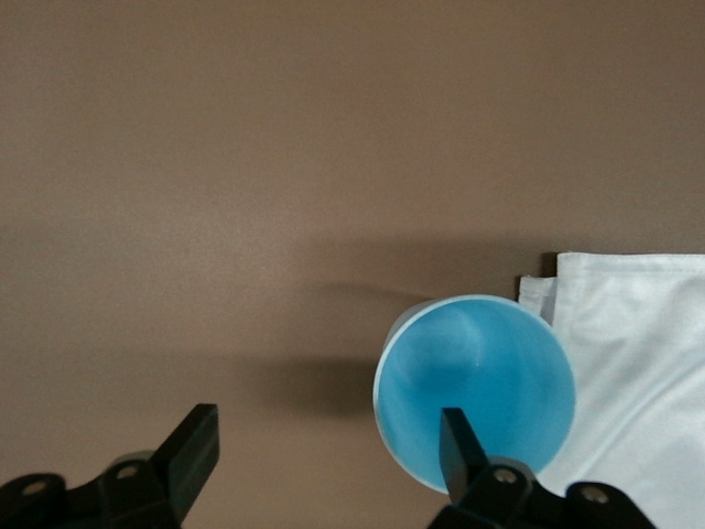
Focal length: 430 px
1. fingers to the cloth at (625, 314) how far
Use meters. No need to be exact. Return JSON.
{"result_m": 0.18}
